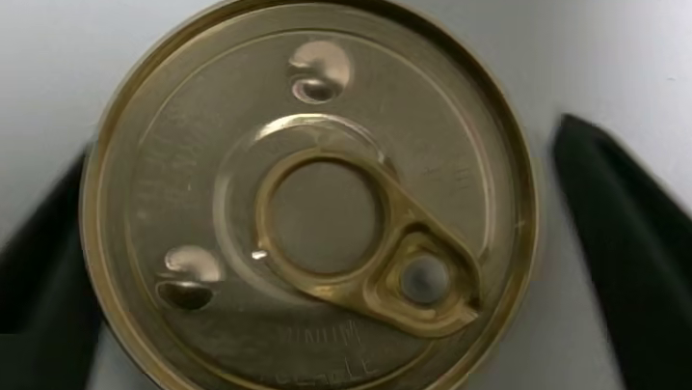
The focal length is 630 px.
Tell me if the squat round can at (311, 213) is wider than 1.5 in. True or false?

true

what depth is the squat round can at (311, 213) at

Maybe 3.7 in.

